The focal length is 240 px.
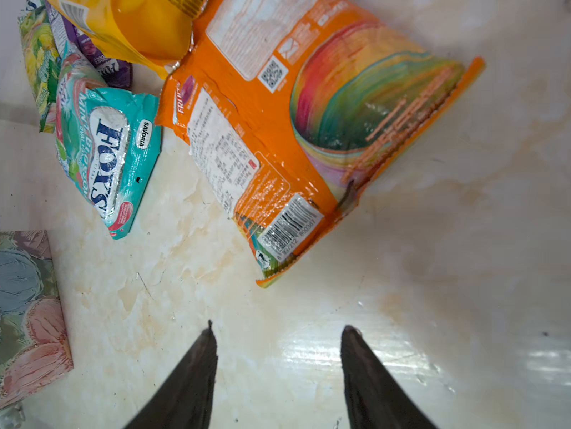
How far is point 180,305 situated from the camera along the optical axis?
0.681 feet

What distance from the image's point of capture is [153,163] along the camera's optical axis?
21.4cm

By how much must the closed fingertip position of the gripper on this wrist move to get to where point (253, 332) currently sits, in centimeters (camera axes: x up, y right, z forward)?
(-3.0, -1.8, 7.2)

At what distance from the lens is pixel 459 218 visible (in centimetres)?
10.7

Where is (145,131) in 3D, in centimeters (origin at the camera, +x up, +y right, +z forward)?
(6.6, -12.0, 19.7)

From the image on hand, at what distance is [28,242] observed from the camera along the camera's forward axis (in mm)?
350

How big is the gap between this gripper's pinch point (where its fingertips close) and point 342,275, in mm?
55

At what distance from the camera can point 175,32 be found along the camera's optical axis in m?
0.15

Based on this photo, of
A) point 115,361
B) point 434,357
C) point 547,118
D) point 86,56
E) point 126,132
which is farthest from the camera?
point 115,361

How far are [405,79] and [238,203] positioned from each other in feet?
0.32

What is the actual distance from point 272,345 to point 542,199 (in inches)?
5.97

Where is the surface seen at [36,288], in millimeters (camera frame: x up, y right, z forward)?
(-99, -356, 333)

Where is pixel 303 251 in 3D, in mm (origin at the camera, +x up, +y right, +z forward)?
(-18, 9, 127)

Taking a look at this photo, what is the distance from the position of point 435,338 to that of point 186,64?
198 millimetres

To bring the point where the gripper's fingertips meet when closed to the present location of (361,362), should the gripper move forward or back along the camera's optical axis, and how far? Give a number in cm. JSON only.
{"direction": "back", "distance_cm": 2.1}

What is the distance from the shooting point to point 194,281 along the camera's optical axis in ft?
0.65

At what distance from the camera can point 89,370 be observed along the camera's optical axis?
1.013ft

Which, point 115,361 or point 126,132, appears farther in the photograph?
point 115,361

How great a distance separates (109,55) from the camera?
0.688 feet

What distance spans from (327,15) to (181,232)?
17.6 centimetres

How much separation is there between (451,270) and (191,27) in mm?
195

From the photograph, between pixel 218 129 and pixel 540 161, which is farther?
pixel 218 129

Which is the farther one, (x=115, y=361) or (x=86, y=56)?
(x=115, y=361)

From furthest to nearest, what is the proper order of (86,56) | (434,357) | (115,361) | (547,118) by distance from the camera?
(115,361) → (86,56) → (434,357) → (547,118)

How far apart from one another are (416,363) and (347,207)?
0.08m

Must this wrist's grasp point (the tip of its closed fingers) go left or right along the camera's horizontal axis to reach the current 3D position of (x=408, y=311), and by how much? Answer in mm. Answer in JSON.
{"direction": "right", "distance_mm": 64}

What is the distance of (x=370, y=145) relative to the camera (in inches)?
4.12
